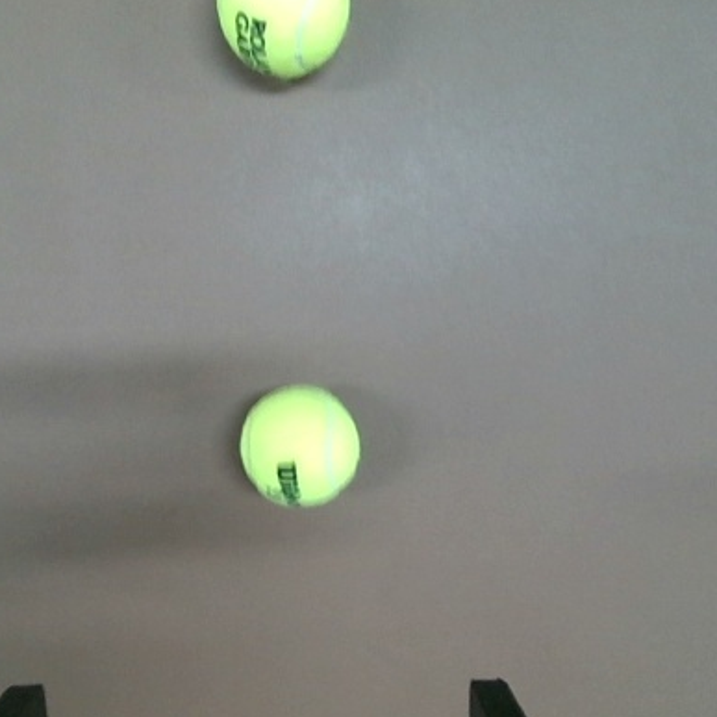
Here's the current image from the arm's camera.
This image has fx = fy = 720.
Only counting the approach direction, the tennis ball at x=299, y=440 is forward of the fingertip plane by 22.8 centimeters.
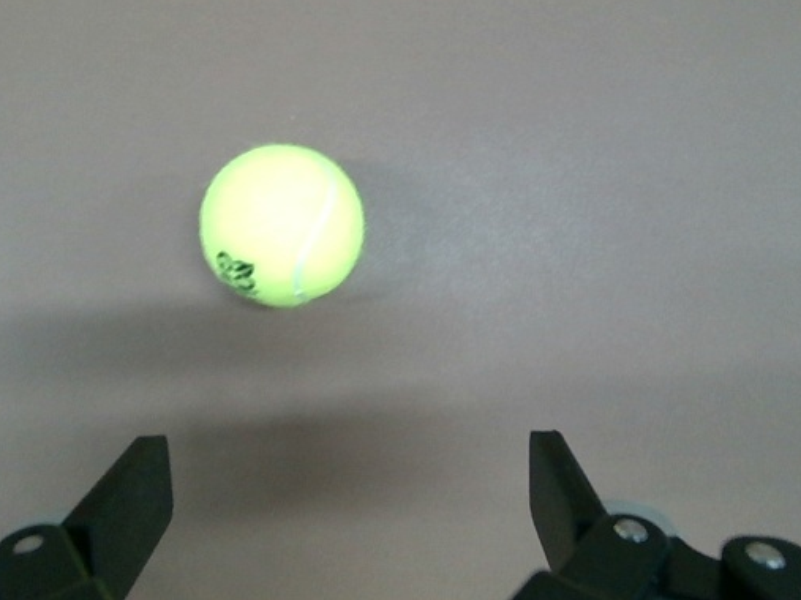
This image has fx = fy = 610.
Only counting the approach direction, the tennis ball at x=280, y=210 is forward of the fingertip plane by 7.6 centimeters.
